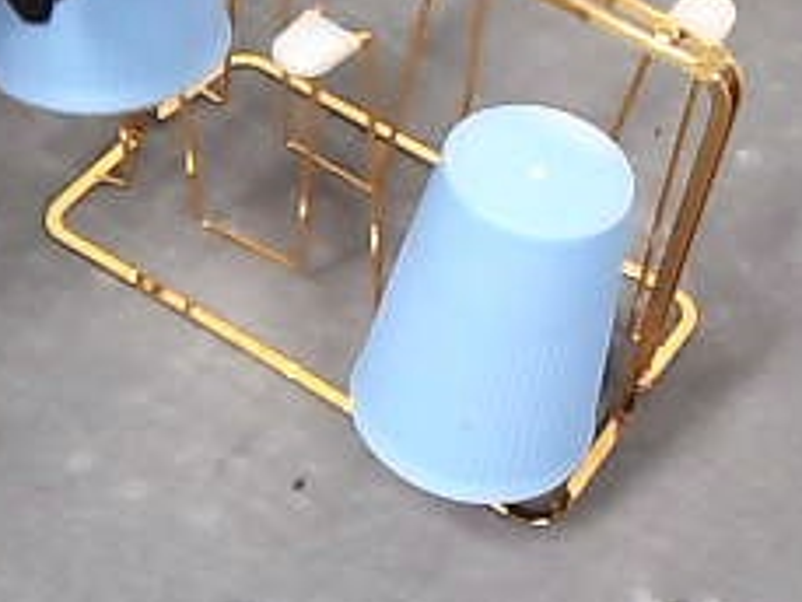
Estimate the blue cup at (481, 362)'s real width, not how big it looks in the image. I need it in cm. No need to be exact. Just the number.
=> 7
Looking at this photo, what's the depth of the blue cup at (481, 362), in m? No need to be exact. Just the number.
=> 0.45
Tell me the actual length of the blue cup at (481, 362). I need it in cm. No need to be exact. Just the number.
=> 13
